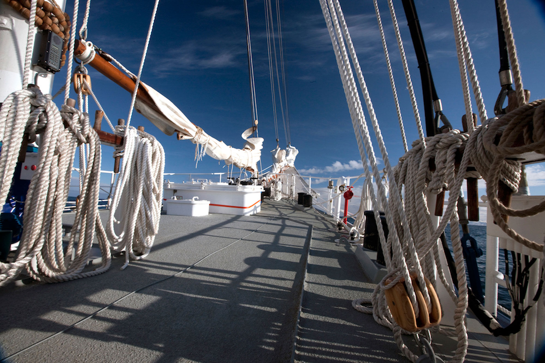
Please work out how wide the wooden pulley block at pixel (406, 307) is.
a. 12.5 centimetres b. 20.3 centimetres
b.

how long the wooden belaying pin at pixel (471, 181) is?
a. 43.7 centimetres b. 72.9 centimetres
a.

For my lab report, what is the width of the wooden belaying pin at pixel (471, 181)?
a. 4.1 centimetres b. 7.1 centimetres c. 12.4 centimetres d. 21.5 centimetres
a.

